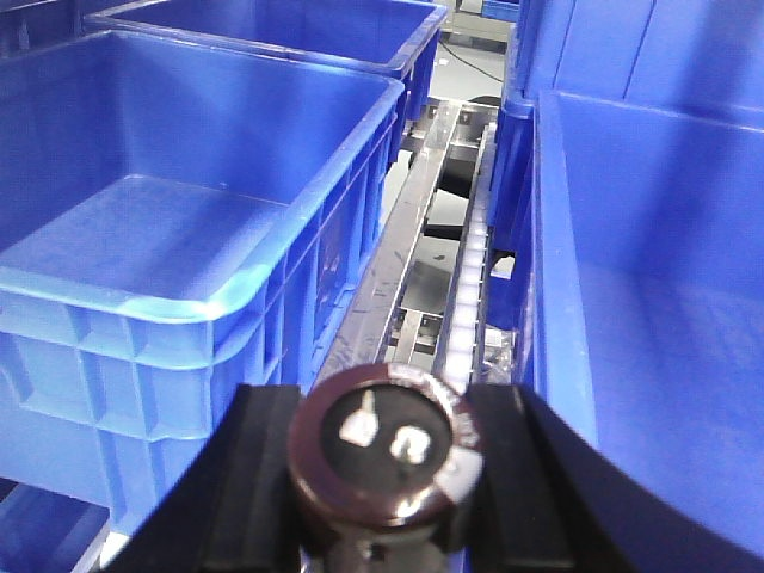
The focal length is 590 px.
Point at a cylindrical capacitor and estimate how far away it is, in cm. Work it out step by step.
Position in the image: (386, 458)
Edge pixels: (290, 468), (481, 468)
Span in pixels = 481 - 290 = 191 px
Physical span ~ 2.7 cm
Distance from the camera = focal length * physical span / span in pixels = 590 * 2.7 / 191 = 8.3 cm
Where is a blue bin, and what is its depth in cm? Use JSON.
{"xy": [192, 188], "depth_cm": 67.8}
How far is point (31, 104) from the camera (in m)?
0.517
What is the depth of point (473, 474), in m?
0.084
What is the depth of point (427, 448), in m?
0.087
